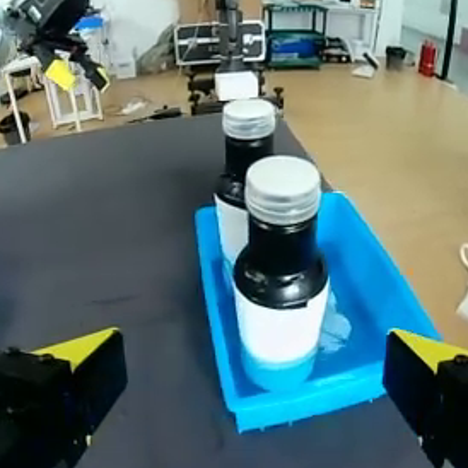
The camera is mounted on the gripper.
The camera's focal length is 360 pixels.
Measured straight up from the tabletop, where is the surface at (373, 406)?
0.00 m
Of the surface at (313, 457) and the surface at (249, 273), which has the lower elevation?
the surface at (313, 457)
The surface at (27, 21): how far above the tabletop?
0.28 m
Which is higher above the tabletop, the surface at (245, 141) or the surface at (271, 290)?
the surface at (245, 141)
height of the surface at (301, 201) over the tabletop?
0.19 m
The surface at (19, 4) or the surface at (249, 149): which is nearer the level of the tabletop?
the surface at (249, 149)
